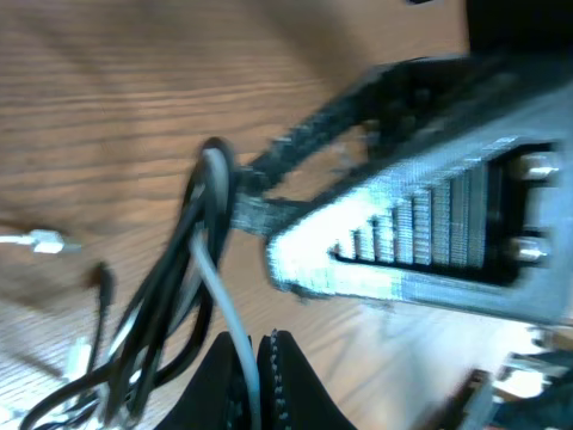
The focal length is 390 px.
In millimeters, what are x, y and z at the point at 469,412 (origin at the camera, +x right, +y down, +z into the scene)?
(259, 281, 569)

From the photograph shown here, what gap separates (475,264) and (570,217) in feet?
0.073

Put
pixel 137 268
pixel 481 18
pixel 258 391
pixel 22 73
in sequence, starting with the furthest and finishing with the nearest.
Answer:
1. pixel 137 268
2. pixel 22 73
3. pixel 481 18
4. pixel 258 391

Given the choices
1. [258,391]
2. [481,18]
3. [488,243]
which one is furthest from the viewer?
[481,18]

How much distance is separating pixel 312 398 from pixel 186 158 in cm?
25.6

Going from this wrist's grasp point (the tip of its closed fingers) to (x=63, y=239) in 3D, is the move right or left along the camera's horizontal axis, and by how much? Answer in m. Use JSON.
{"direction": "left", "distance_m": 0.129}

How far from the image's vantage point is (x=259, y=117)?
349 mm

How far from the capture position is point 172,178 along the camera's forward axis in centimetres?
28.4

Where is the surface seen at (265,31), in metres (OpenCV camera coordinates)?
(-0.020, -0.171, 0.361)

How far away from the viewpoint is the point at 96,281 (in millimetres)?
242

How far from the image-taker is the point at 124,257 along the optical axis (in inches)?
10.08

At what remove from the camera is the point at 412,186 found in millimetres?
88

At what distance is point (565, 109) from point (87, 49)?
0.264m

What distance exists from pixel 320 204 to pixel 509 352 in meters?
0.824

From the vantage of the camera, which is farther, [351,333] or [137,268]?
[351,333]

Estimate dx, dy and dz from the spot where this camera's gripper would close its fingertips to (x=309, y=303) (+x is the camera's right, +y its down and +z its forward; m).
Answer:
(0.030, 0.053, 0.286)

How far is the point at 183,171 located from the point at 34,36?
0.127 metres

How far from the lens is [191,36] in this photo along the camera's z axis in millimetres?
303

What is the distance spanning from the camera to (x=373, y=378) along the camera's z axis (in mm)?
450

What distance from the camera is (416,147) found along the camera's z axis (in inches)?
3.42

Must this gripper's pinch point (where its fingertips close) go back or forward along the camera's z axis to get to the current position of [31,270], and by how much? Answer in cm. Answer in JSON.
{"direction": "forward", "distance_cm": 12.1}

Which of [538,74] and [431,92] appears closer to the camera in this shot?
[538,74]

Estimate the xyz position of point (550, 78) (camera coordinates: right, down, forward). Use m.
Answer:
(0.053, -0.027, 0.081)

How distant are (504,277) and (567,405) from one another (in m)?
1.919

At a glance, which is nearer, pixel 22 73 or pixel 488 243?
pixel 488 243

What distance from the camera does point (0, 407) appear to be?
201 mm

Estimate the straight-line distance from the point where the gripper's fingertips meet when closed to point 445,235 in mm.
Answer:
57
